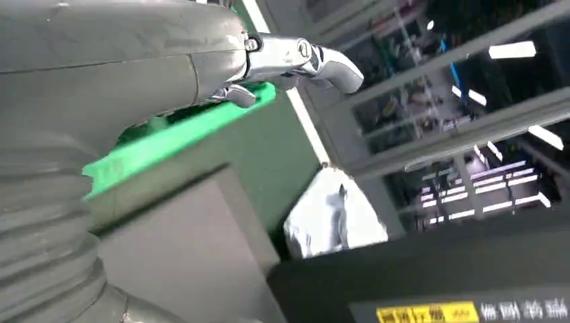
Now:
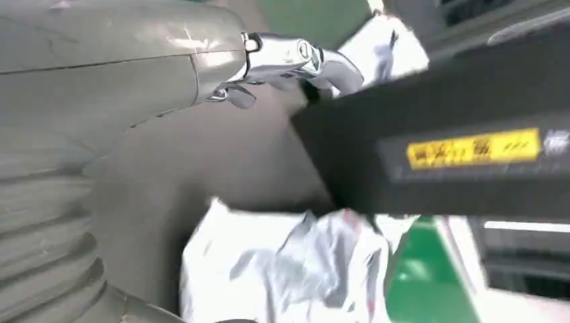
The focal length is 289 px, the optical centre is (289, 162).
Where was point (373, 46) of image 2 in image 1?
[325, 197]
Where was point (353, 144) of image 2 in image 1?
[326, 305]
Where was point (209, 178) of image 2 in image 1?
out of view
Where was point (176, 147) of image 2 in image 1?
out of view
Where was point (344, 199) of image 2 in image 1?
out of view
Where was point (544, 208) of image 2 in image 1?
out of view
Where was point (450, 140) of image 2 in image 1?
[410, 307]
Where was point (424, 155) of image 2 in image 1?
[391, 317]
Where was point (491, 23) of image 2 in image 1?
[403, 154]
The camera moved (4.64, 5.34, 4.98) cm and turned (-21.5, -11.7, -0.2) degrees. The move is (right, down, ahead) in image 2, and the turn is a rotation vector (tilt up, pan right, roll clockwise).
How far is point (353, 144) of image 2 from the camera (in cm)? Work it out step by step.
Match in image 1: (326, 305)
Lens distortion: small
Without the rotation = (326, 305) rotated by (21.5, 11.7, 0.2) degrees = (382, 190)
Parallax in y = 190 − 144 = 46 px
Pixels from centre = 190 − 162 = 28 px
Depth = (focal length × move down − pixels from centre × move ahead) / parallax = (289 × 5.34 − 28 × 4.98) / 46 = (1543.26 − 139.44) / 46 = 1403.82 / 46 = 30.5 cm
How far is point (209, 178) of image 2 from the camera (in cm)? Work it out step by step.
Match in image 1: out of view, so can't triangulate
Depth ≈ 24.8 cm
